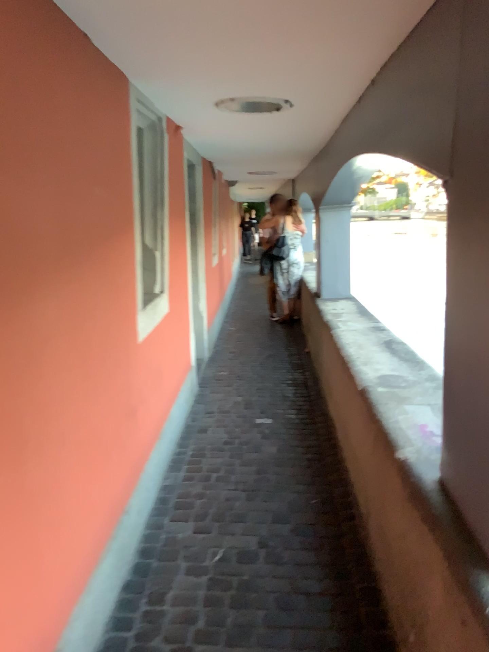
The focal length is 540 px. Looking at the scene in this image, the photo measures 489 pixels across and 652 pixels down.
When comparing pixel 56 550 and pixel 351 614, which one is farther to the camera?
pixel 351 614

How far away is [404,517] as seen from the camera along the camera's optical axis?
1660 millimetres

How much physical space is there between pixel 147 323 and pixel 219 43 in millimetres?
1427

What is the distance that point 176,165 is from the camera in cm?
351

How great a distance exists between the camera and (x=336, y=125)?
10.7 feet

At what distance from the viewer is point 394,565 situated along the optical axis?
1.75 metres

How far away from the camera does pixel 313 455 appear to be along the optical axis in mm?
3131

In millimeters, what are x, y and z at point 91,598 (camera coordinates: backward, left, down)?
(-1799, 505, 931)

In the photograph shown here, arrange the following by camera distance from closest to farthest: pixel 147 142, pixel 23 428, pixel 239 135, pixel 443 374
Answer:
1. pixel 23 428
2. pixel 443 374
3. pixel 147 142
4. pixel 239 135

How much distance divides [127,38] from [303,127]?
185cm

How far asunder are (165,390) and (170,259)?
0.83 meters

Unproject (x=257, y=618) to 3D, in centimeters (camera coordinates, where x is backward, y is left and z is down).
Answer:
(-187, -5, 104)

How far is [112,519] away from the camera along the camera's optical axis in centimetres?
198

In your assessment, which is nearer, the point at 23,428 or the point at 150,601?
the point at 23,428

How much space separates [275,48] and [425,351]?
4.83 ft

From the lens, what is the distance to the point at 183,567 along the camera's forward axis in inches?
84.4

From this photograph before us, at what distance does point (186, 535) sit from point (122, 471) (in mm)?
457

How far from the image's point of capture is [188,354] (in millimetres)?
4191

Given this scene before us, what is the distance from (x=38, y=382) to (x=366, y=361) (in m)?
1.88

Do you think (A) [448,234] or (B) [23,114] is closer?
(B) [23,114]

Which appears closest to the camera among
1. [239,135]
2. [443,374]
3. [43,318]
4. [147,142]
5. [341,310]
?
[43,318]

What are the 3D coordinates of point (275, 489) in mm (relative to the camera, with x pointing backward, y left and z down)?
(-2764, -162, 870)

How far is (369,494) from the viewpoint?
2.39 m
